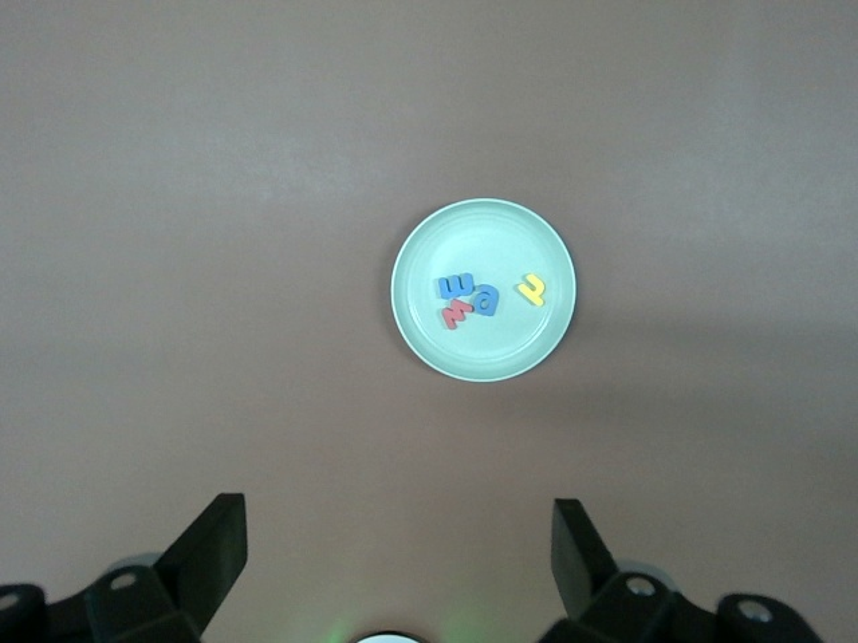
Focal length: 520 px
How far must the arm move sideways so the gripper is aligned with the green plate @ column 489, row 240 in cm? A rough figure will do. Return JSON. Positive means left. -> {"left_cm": -7}
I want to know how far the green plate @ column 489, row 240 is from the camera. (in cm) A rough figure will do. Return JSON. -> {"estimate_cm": 57}
